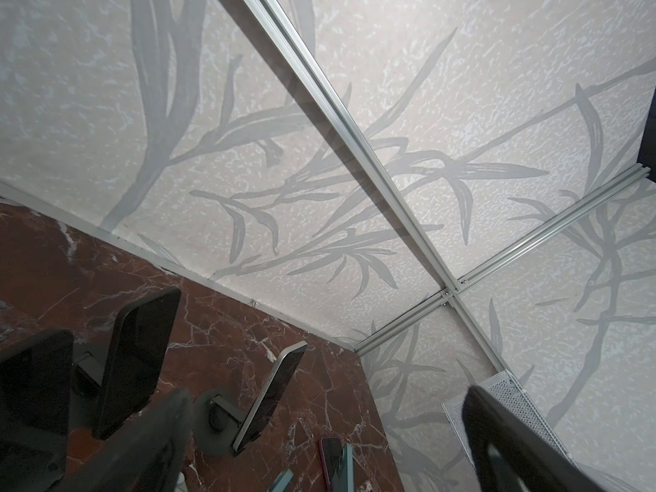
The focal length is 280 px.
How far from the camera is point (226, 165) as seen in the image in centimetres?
45.1

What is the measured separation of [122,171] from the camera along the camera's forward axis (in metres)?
0.410

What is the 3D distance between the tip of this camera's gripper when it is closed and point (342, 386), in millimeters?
725

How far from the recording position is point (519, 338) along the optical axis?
75.2 centimetres

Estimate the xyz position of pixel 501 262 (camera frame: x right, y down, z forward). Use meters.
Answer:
(0.529, 0.048, 0.843)

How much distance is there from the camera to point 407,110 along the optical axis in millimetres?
474

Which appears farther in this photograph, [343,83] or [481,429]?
[343,83]

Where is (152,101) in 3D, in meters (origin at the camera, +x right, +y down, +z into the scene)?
(-0.233, -0.179, 0.366)

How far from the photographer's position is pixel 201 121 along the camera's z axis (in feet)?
1.304

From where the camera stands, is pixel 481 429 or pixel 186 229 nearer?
pixel 481 429

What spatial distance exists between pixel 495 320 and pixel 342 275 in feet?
1.550

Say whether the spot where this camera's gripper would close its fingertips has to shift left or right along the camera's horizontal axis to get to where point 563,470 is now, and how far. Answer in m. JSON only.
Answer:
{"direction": "right", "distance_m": 0.052}

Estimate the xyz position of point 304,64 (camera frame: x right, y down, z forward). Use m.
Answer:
(-0.031, -0.219, 0.357)

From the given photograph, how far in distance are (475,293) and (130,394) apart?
0.882m

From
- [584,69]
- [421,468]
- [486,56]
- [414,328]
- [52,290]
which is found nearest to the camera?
[52,290]

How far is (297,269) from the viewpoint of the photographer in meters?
0.658

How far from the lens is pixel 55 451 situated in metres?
0.208

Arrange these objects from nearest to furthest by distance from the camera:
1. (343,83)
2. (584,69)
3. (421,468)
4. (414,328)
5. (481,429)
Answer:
(481,429)
(343,83)
(584,69)
(421,468)
(414,328)

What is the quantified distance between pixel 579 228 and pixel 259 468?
962 millimetres

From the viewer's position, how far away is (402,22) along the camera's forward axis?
38.7 cm

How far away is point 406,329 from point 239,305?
1.958 feet

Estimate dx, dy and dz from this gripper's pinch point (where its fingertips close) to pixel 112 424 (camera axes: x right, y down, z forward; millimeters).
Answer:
(-221, 121, 190)

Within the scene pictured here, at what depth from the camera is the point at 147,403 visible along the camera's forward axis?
33.4cm

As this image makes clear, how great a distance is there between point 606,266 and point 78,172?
113.2 centimetres

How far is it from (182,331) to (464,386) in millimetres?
746

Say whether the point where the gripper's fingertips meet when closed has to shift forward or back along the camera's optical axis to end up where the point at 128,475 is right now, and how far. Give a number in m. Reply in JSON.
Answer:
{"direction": "back", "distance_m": 0.028}

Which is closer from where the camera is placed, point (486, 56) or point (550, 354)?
point (486, 56)
